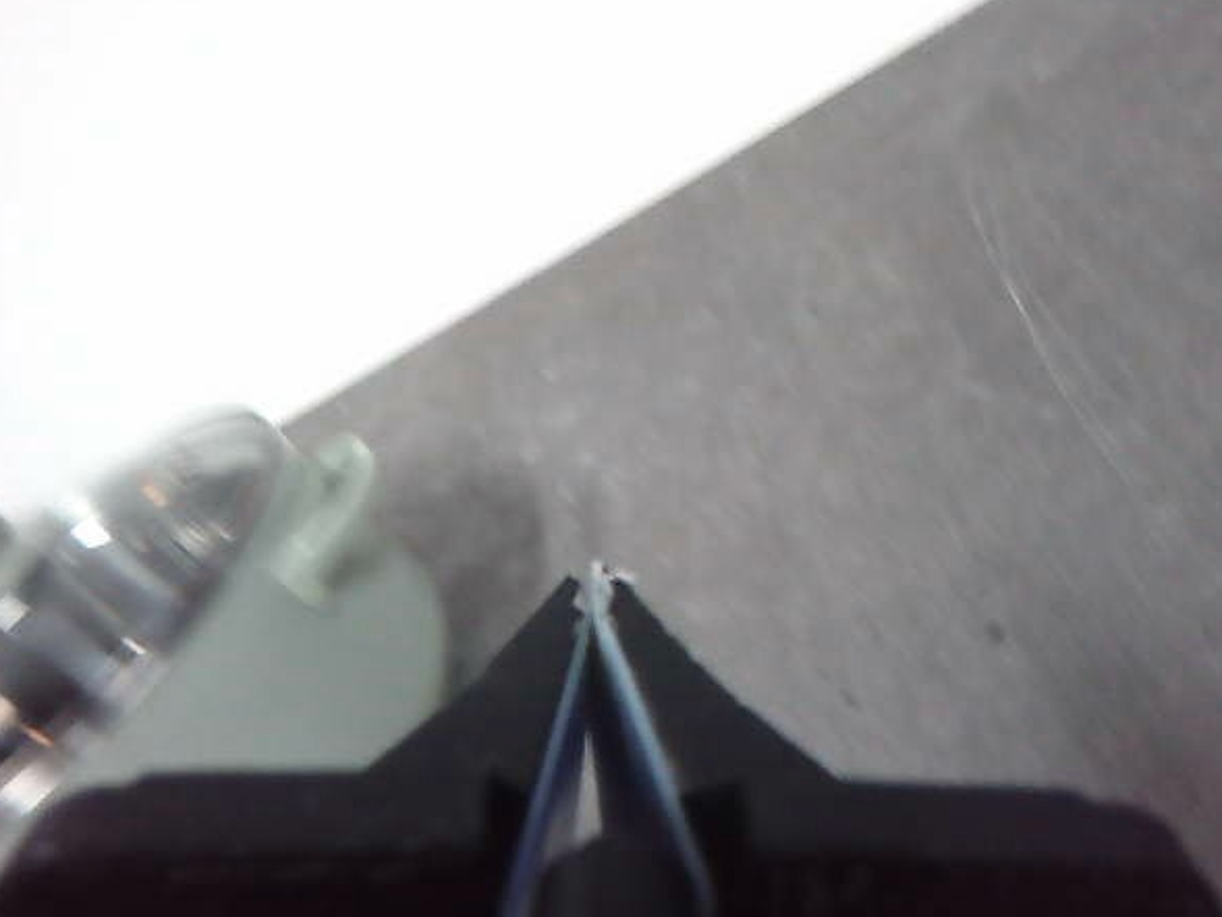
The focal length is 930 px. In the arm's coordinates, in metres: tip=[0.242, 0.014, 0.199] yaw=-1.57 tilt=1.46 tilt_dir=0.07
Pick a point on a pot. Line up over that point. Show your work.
Pot: pixel (272, 671)
Spot straight below the gripper: below the picture
Error right in the picture: about -0.179 m
Error up in the picture: about 0.145 m
Picture right, in the arm's axes = (cos(yaw), sin(yaw)) = (cos(-1.57), sin(-1.57)) = (0.001, -1.000)
Picture up, in the arm's axes = (-sin(yaw), cos(yaw)) = (1.000, 0.001)
Move = error right * picture right + error up * picture up = -0.179 * (0.001, -1.000) + 0.145 * (1.000, 0.001) = (0.145, 0.179) m
New position = tip + move = (0.242, 0.014) + (0.145, 0.179) = (0.387, 0.193) m
Length of the move = sqrt(0.145^2 + 0.179^2) = 0.230 m
Lined up before moving (within 0.02 m)? 0.230 >= 0.02, so no
